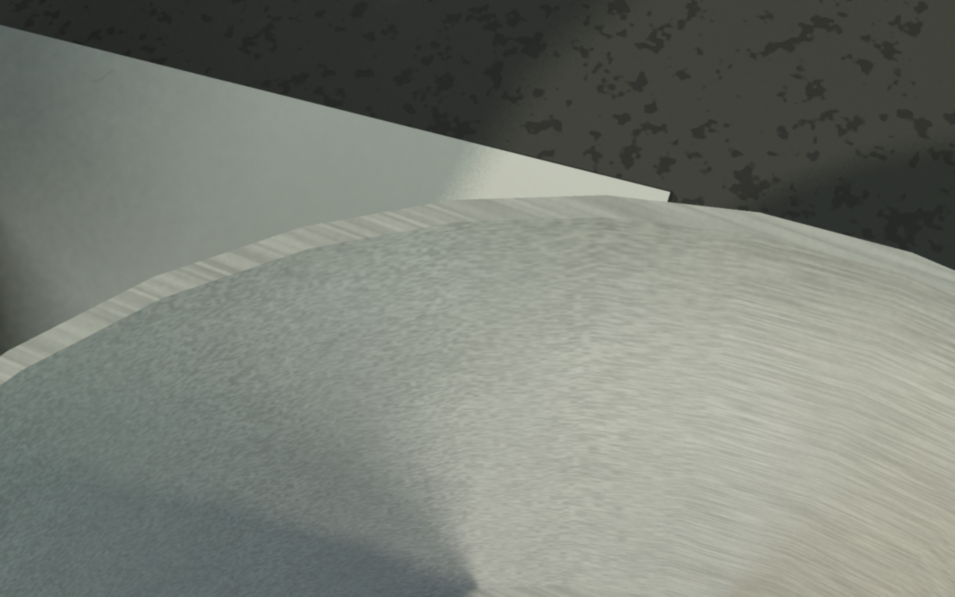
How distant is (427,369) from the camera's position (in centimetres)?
21.4

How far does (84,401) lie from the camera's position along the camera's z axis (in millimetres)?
189

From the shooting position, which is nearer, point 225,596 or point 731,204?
point 225,596

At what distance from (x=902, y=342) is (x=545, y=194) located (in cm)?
14.0

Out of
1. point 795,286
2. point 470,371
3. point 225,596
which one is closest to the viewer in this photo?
point 795,286

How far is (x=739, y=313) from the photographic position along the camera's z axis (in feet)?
0.655

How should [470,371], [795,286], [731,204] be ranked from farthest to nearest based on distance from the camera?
[731,204]
[470,371]
[795,286]

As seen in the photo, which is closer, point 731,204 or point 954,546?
point 954,546

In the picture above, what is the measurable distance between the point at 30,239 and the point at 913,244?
0.172 meters

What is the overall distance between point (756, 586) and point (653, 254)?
0.092 metres

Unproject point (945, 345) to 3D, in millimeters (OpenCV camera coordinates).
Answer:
(54, 5, 189)

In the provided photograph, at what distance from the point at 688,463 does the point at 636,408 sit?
0.017 meters

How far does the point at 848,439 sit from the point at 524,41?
0.154m

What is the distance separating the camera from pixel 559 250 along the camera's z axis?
0.630 ft

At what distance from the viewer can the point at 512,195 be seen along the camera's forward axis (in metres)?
0.326

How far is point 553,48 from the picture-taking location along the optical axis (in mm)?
346

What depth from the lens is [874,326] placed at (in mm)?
193

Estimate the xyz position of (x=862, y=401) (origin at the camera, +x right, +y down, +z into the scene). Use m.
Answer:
(0.048, 0.013, 0.207)

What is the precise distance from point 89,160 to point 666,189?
0.379ft

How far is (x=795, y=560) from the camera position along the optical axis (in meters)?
0.251

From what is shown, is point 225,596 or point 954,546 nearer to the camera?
point 954,546

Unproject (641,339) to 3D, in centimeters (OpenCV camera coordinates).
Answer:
(2.1, 0.5, 20.8)

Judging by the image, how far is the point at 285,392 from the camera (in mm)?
209
